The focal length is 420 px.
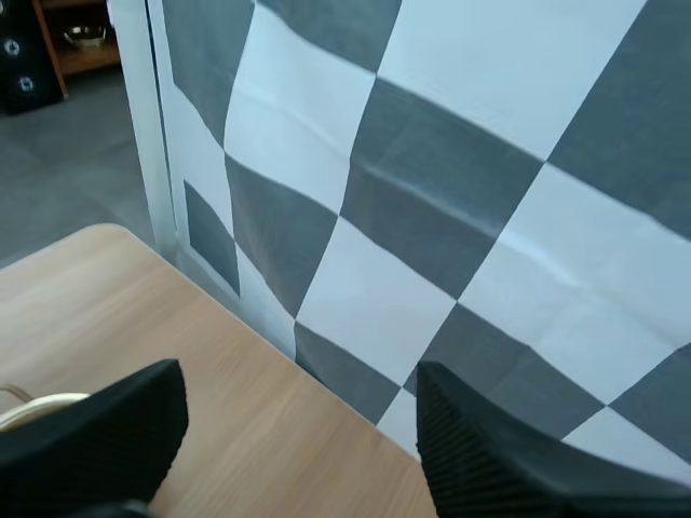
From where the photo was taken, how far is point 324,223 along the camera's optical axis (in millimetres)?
462

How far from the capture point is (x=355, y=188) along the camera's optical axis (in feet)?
1.366

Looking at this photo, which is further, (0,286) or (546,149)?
(0,286)

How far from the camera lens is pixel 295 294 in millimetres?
537

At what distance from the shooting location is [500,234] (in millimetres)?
352

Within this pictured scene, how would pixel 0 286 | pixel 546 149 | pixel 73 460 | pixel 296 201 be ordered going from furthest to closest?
1. pixel 0 286
2. pixel 296 201
3. pixel 546 149
4. pixel 73 460

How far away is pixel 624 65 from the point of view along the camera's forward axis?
24.9 cm

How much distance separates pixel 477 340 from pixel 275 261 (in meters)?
0.265

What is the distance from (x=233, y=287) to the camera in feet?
2.246

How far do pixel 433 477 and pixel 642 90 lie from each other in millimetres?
268

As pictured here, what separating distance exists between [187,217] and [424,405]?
684 millimetres

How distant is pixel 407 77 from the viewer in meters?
0.332

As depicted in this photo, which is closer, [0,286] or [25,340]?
[25,340]

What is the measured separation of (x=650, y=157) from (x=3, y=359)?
0.689 m

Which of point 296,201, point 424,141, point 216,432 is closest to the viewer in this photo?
point 424,141

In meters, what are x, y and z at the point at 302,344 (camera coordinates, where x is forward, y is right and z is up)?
(0.570, -0.062, -0.111)

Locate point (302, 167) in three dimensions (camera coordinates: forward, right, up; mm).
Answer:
(441, -48, 101)

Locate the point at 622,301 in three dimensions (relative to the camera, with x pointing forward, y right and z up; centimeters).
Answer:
(31.6, 20.9, -2.9)

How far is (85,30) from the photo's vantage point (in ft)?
6.649

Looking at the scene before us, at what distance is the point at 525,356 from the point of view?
0.389 meters

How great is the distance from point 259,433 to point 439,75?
44.0 centimetres

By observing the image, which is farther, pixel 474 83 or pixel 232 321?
pixel 232 321

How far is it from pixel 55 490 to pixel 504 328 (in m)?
0.375
